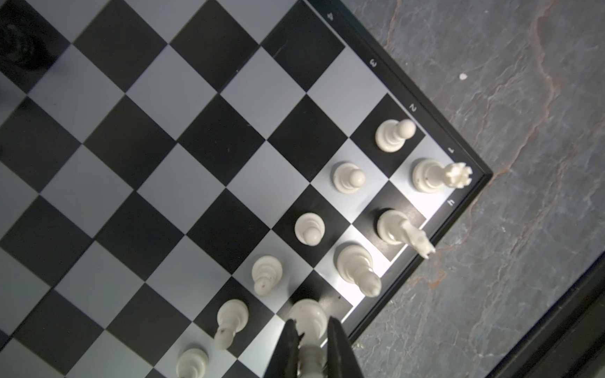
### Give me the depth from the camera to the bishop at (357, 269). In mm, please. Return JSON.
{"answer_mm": 109}

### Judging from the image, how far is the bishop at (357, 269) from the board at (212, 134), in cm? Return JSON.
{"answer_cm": 9.7}

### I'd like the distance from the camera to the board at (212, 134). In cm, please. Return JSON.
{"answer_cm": 12.5}

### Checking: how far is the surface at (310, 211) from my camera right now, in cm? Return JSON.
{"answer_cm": 12.8}

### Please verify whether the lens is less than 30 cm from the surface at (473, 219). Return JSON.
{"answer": true}

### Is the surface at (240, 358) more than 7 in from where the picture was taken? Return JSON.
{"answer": false}

